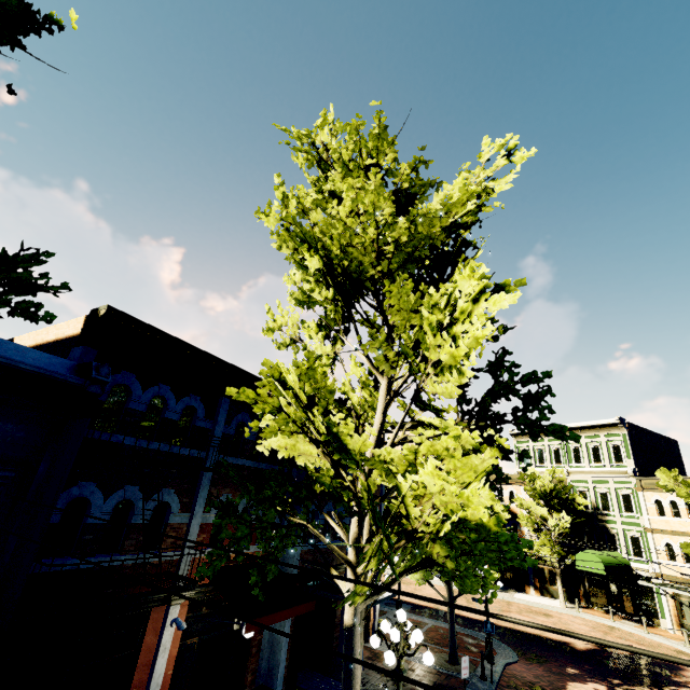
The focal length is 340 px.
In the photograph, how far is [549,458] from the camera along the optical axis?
33.3 meters

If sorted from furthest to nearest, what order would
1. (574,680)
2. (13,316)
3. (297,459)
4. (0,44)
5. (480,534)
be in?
(574,680), (297,459), (480,534), (0,44), (13,316)

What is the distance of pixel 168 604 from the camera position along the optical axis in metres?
8.58

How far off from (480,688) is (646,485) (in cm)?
2260

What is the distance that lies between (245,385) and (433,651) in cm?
1522

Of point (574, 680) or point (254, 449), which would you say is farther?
point (574, 680)

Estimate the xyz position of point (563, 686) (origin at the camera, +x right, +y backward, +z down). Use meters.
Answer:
(8.92, -14.09, 13.94)

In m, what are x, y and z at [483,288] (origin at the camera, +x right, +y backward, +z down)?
(2.64, -6.58, -1.08)

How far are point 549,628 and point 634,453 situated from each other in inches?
1386

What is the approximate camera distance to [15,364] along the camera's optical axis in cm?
533

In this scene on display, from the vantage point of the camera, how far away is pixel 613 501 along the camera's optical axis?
27969 mm

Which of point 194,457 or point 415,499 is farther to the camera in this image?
point 194,457

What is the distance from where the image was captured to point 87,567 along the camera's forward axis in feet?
23.9

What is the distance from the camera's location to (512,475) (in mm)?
33844

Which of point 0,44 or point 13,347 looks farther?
point 13,347

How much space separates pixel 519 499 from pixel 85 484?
31371 mm

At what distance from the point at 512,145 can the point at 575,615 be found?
3192 centimetres

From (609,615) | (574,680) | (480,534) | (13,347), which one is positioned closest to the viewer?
(13,347)

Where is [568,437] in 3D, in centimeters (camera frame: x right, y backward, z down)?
(435, -671, 179)

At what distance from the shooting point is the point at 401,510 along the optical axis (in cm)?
698

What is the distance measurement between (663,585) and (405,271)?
29.2 metres

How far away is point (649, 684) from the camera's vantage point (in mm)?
15250

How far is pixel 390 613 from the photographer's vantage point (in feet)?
66.5
